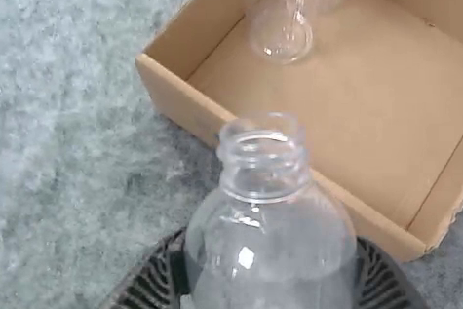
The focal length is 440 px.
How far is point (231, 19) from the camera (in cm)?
27.0
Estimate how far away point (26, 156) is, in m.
0.240
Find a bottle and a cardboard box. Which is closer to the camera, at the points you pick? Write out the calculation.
Bottle: at (270, 243), depth ~ 10.9 cm
Cardboard box: at (406, 89), depth ~ 27.3 cm
Depths: 10.9 < 27.3
Answer: bottle
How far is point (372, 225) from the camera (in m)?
0.190
